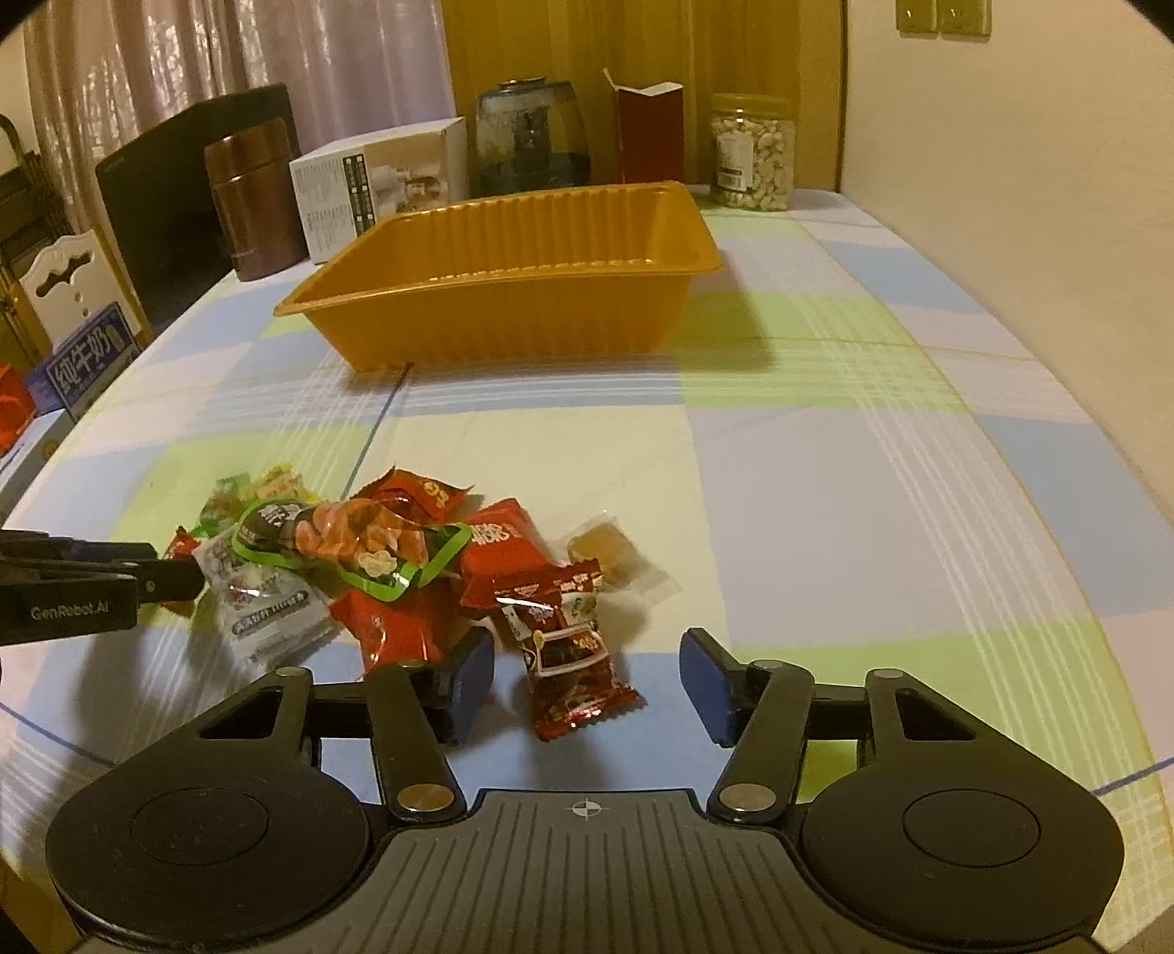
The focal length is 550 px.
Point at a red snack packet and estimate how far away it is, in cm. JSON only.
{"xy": [548, 604], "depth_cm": 16.9}
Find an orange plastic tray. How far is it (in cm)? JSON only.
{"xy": [560, 273], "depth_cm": 27.0}
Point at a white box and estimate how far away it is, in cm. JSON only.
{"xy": [360, 180], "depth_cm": 48.1}
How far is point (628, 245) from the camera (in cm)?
43.0
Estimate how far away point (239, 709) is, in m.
0.072
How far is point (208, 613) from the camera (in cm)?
20.9
